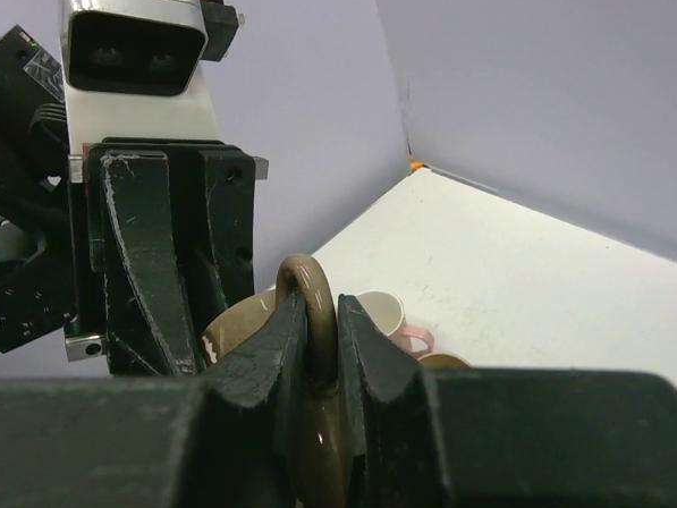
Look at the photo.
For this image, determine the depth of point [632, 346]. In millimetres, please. 559 mm
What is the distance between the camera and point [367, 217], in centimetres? 88 cm
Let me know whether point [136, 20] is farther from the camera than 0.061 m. yep
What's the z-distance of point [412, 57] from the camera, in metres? 0.79 m
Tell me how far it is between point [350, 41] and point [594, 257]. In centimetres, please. 53 cm
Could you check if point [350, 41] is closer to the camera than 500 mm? nope
